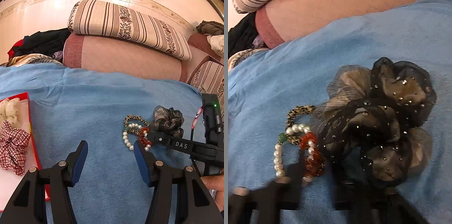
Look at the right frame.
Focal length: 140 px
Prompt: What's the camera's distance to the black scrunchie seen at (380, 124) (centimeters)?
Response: around 7.0 centimeters

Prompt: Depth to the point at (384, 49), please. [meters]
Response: around 0.176 meters

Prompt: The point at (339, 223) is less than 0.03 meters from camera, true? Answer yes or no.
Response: no

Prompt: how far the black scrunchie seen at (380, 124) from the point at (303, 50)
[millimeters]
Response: around 263 millimeters

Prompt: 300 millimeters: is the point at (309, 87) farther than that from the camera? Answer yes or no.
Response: no

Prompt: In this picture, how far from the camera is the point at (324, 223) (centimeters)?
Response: around 8.8 centimeters

